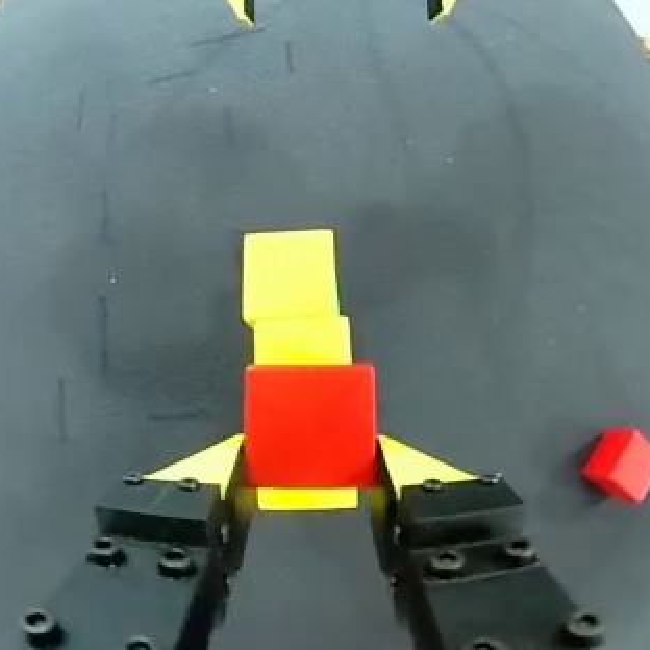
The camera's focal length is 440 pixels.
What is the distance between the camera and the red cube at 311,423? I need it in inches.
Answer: 4.1 inches.
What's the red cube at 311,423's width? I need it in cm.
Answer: 3.3 centimeters.
